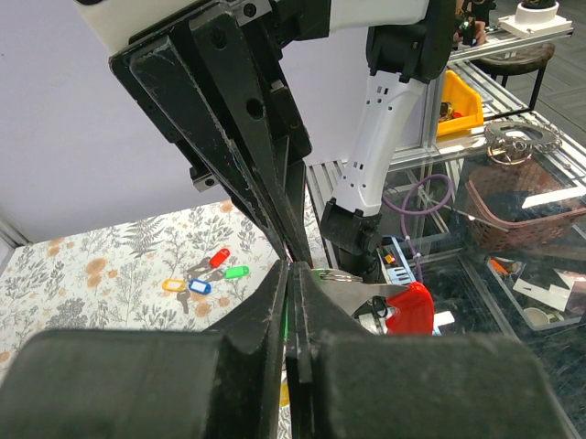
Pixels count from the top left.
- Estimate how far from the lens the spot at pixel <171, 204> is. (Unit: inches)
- About 35.0 inches
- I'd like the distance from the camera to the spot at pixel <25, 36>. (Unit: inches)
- About 23.5 inches
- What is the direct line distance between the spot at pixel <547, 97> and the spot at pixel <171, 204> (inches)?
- About 108.9 inches
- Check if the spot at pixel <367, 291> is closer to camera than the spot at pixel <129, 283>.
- Yes
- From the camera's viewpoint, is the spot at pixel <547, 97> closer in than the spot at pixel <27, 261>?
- No
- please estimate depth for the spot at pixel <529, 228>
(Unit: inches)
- About 25.4 inches
